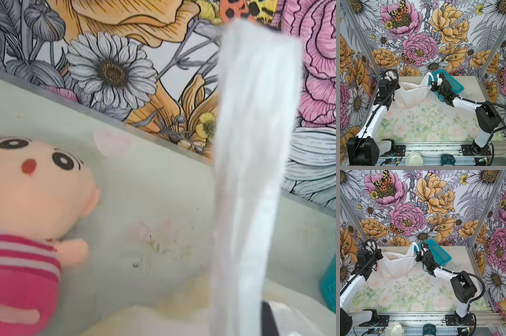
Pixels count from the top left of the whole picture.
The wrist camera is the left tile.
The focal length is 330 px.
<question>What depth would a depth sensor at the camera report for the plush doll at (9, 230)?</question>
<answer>33.2 centimetres</answer>
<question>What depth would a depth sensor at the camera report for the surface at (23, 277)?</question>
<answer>31.8 centimetres</answer>
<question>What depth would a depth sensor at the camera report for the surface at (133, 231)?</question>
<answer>43.7 centimetres</answer>
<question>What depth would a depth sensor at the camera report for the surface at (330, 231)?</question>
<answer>52.5 centimetres</answer>
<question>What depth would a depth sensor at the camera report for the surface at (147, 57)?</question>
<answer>47.0 centimetres</answer>
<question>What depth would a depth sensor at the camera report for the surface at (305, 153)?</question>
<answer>51.0 centimetres</answer>
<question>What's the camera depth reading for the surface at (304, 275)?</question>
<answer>46.5 centimetres</answer>
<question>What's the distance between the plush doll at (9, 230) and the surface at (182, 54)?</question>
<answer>27.3 centimetres</answer>
